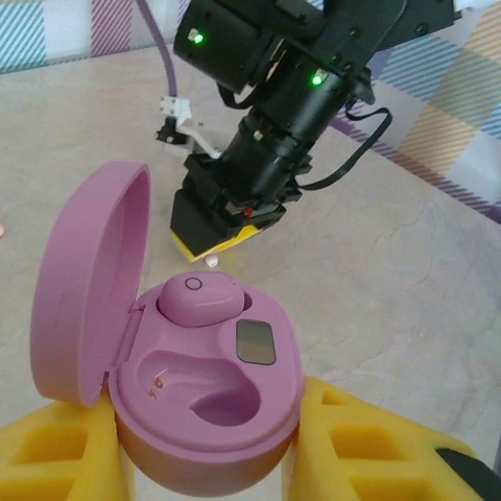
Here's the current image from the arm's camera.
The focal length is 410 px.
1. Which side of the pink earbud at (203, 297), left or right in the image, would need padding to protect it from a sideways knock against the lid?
left
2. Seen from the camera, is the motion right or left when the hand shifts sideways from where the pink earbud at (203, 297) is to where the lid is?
left
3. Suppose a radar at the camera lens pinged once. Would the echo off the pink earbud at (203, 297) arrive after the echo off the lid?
yes
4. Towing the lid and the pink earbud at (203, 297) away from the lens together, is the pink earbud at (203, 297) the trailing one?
no
